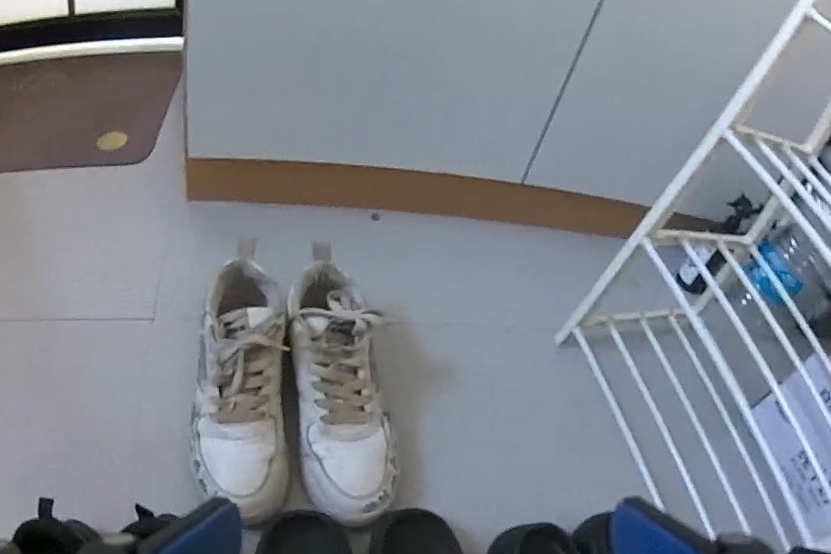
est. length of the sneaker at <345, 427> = 30.6cm.
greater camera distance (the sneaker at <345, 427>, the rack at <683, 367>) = The rack.
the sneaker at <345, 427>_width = 8.4cm.
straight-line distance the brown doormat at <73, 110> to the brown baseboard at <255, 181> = 47.0cm.
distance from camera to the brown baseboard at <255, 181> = 76.9cm.
